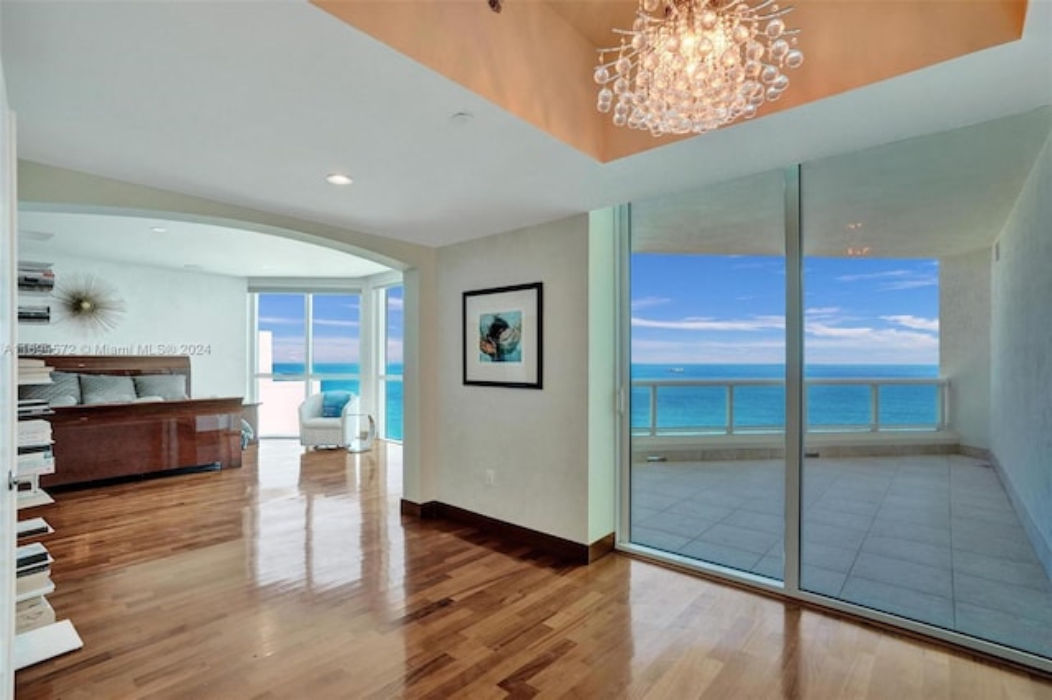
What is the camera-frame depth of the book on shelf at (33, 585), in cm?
228.9
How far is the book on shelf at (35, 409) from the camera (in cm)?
229.5
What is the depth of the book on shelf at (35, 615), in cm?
235.7
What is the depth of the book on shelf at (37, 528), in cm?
238.9
